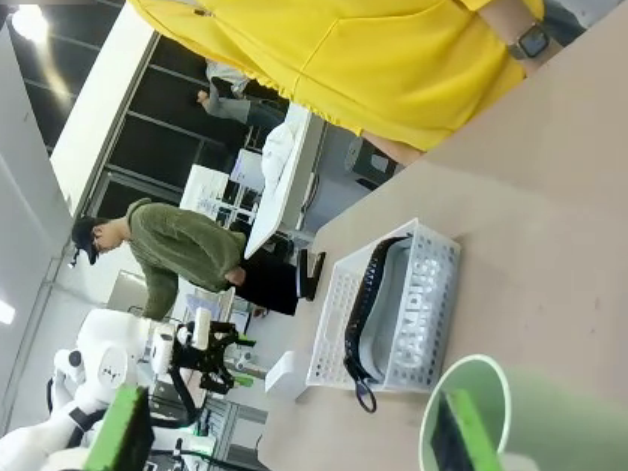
(1) Can you tell how far the cup is from the camera? (in mm) A rough figure will do. Answer in a sentence.
Solution: The depth is 259 mm.
(2) Could you tell me how far apart the spot at pixel (87, 143) and the spot at pixel (559, 308) really are? (in mm) A rough figure will do. Tell me briefly.
Solution: ~5269 mm
